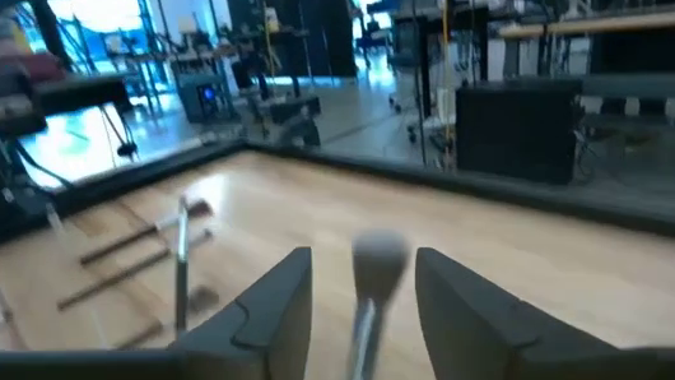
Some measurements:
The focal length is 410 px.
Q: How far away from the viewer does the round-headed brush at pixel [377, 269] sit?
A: 0.14 m
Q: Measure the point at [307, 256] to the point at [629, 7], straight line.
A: 2.91 m
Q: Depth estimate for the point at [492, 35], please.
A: 3.09 m
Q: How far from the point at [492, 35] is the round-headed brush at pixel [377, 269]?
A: 3.36 m
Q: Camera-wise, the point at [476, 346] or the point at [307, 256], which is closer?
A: the point at [476, 346]
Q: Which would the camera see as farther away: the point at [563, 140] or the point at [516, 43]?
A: the point at [516, 43]
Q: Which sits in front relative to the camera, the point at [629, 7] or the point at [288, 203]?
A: the point at [288, 203]
